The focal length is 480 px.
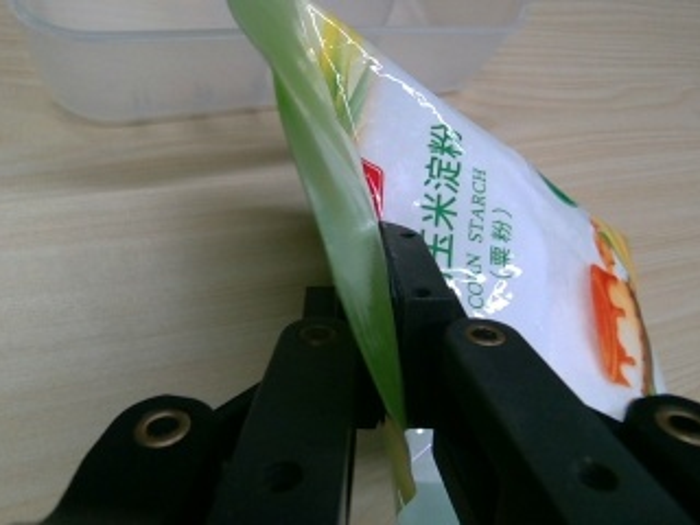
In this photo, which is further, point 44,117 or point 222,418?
point 44,117

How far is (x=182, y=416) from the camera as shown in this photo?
0.204 ft

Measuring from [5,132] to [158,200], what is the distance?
0.206 feet

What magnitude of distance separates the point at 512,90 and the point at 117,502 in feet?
1.00

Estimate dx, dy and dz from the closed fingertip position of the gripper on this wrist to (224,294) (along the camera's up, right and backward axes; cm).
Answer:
(-1.0, -5.5, -6.5)

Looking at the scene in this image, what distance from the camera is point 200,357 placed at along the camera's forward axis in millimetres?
163

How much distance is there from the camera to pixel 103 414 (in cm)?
14.6

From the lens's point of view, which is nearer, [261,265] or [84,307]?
[84,307]

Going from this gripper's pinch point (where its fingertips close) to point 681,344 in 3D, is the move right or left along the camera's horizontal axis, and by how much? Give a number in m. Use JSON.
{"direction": "right", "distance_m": 0.160}

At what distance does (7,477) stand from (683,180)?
0.38m

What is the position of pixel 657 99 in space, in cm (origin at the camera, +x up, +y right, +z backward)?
(12.0, 22.5, -35.0)

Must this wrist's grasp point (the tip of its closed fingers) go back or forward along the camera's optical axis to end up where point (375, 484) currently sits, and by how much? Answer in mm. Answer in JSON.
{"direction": "forward", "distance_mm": 50}

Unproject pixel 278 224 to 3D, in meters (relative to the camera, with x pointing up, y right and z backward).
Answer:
(0.016, -0.030, -0.198)

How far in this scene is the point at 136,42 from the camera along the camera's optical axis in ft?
0.51

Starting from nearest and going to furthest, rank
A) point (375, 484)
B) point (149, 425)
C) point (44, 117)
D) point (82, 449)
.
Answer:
point (149, 425)
point (82, 449)
point (375, 484)
point (44, 117)

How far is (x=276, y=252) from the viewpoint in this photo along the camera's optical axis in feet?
0.63

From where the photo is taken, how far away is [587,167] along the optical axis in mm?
284

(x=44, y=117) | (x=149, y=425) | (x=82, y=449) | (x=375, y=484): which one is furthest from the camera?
(x=44, y=117)

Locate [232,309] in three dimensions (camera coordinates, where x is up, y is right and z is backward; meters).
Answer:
(-0.017, -0.043, -0.175)

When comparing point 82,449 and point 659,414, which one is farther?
point 82,449

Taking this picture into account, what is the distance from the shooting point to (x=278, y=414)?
2.40 inches

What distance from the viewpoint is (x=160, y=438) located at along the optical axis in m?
0.06

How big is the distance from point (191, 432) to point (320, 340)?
1.04 inches

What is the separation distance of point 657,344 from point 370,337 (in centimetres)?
22.1

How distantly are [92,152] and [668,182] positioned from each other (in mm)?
327

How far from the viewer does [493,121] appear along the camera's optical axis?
0.28 meters

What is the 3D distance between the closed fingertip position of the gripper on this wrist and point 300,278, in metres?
0.08
